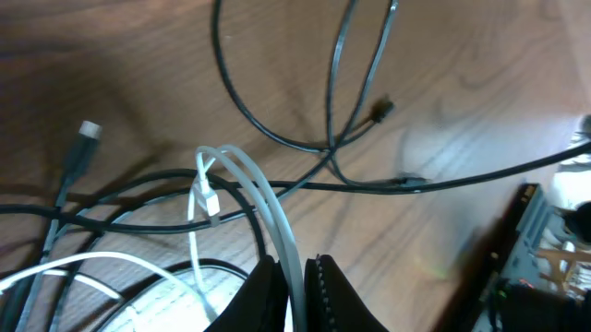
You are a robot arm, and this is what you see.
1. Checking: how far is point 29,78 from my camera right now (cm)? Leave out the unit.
15.5
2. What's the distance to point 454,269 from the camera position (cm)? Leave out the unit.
34.3
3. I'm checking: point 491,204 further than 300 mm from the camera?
yes
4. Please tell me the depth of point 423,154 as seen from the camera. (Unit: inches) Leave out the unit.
12.8
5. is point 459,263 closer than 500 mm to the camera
yes
